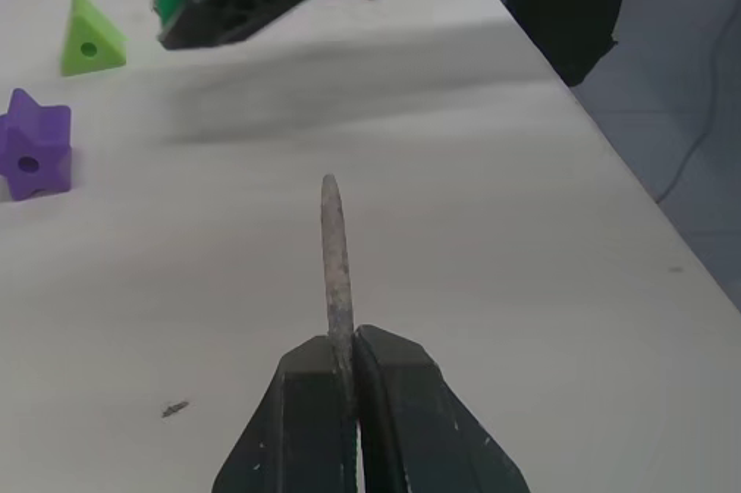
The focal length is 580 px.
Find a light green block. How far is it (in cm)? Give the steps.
Location: (96, 49)
Edge pixels: (93, 6), (93, 71)
Size in the image = 71 - 6 = 65 px
Actual size ≈ 3.4 cm
Depth = focal length × actual size / size in the image = 580 × 3.4 / 65 = 30.3 cm
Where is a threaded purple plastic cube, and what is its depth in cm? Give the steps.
Location: (27, 141)
Edge pixels: (24, 91), (24, 198)
Size in the image = 198 - 91 = 107 px
Actual size ≈ 4.1 cm
Depth = focal length × actual size / size in the image = 580 × 4.1 / 107 = 22.2 cm
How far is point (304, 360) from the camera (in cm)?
8.5
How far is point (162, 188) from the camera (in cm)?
22.3
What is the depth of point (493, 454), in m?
0.068
